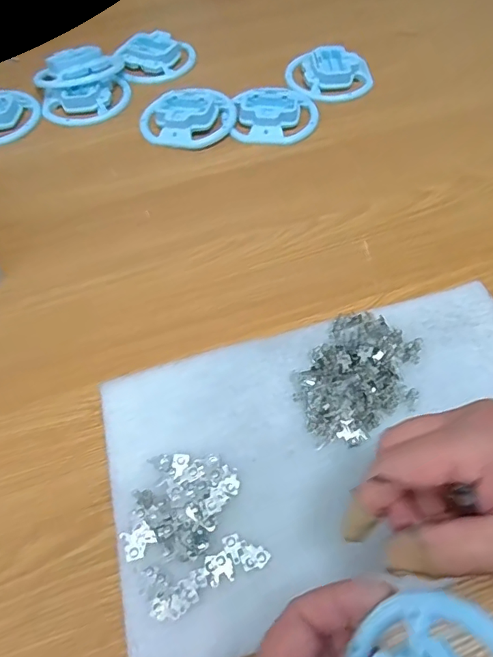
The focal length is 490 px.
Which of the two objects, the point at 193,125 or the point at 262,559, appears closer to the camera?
the point at 262,559

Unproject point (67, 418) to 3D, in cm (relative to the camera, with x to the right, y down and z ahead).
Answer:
(-12.8, 6.4, 34.7)

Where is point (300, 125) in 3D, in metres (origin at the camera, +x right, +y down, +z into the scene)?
(0.060, -0.224, 0.536)

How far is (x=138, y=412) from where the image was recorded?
33.6 cm

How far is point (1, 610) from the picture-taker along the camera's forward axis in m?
0.283

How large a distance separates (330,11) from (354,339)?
61.1 cm

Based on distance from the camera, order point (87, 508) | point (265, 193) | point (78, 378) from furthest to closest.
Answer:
point (265, 193), point (78, 378), point (87, 508)

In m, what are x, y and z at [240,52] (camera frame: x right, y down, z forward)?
(-0.008, -0.394, 0.697)

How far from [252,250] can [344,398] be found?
0.169 m

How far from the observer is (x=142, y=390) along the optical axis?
0.345 m

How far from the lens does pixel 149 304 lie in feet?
1.316

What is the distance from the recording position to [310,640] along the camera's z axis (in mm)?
219

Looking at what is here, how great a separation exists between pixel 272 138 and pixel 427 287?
0.239 meters

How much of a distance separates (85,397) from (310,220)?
25.6cm

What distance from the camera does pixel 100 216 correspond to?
18.12 inches

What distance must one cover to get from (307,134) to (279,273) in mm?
194

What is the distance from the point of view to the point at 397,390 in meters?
0.339

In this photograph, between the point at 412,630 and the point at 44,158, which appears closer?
the point at 412,630

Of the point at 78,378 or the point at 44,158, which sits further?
the point at 44,158

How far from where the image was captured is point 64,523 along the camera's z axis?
1.013 feet

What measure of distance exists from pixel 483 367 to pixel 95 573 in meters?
0.292

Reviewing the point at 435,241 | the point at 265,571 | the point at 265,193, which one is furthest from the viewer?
the point at 265,193

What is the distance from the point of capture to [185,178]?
490 mm
